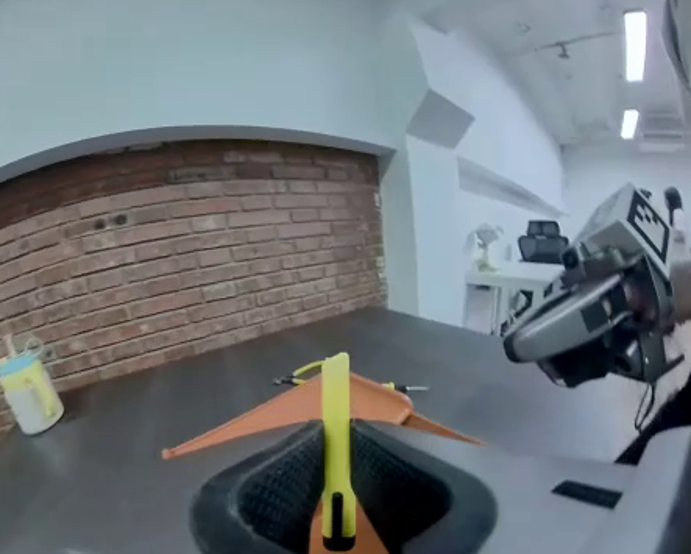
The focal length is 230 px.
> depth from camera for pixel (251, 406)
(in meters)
0.343 meters
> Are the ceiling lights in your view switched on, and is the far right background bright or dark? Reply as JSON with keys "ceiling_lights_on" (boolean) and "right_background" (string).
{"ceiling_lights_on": true, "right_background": "bright"}
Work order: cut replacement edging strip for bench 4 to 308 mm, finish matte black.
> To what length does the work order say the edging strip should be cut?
The work order says to cut the edging strip to 308 mm.
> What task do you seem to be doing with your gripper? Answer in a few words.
Holding a yellow tool above an orange tray
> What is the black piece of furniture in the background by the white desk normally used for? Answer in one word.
Sitting
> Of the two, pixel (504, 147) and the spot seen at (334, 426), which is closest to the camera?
the spot seen at (334, 426)
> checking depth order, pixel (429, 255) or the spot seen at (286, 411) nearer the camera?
the spot seen at (286, 411)
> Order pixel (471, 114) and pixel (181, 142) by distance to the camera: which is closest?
pixel (181, 142)
